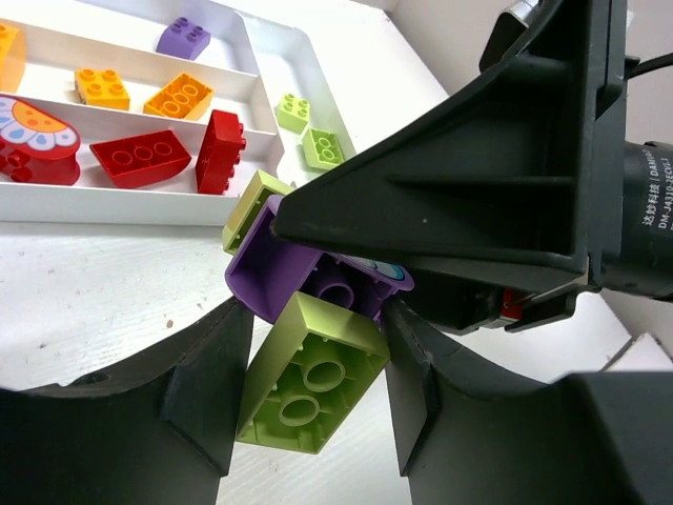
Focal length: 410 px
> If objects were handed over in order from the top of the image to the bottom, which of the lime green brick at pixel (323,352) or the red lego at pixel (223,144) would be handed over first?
The red lego.
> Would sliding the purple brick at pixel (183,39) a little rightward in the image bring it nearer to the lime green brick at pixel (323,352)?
Yes.
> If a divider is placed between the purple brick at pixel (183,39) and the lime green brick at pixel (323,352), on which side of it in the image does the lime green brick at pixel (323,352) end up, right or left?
Right.
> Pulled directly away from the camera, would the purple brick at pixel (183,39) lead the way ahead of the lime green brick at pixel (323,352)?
Yes.
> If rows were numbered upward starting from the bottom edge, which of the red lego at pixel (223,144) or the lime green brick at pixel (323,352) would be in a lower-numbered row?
The lime green brick.
